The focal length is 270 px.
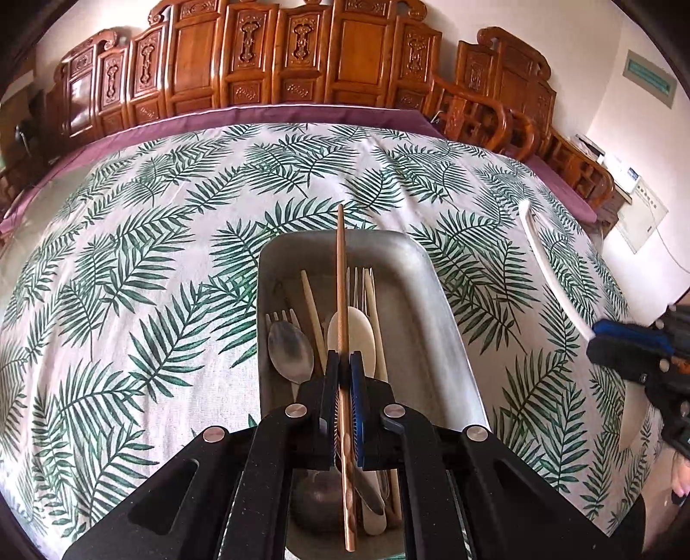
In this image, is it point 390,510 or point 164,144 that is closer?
point 390,510

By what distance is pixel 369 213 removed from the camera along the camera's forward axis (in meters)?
0.295

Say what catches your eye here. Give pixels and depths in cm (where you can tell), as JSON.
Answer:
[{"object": "metal spoon", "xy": [290, 349], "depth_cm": 17.7}, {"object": "palm-leaf tablecloth", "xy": [130, 280], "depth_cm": 20.1}, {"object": "metal tray", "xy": [436, 302], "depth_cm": 17.9}, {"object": "brown wooden chopstick", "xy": [342, 293]}, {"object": "white spoon", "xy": [548, 272], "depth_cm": 10.6}]

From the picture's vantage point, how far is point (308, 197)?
0.297m

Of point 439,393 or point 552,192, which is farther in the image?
point 552,192

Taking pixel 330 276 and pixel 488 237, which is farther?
pixel 488 237

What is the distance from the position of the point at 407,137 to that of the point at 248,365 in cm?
50.6

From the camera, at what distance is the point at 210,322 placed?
194mm

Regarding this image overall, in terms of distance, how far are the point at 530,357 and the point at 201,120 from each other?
1101 millimetres

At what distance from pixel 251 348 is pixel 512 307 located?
0.260 m

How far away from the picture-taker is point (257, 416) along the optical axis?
0.159 metres

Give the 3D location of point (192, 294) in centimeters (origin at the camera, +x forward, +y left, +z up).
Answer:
(20.5, 13.2, -0.1)

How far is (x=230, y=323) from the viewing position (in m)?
0.196

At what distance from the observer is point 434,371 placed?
0.189 m

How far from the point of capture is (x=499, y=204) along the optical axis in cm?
36.9

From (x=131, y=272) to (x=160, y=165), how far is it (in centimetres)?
24.3

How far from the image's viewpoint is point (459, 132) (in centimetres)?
74.8

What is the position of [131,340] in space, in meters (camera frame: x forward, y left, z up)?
(0.170, 0.182, -0.040)
